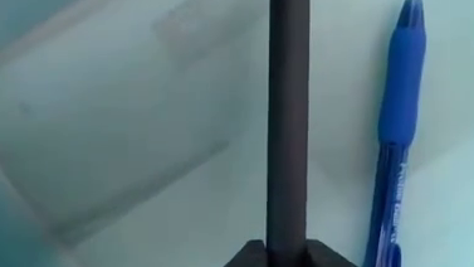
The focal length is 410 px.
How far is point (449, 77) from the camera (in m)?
0.14
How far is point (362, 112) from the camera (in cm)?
13.5
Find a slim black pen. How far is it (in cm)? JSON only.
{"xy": [289, 33], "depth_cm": 9.6}
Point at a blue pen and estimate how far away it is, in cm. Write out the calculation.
Pixel: (406, 47)
Endpoints: (379, 139), (410, 142)
Apparent size = √((410 - 379)² + (142 - 139)²) = 31 px
Actual size ≈ 1.0 cm
Distance = focal length × actual size / apparent size = 410 × 1.0 / 31 = 13.2 cm
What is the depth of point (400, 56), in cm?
12.6
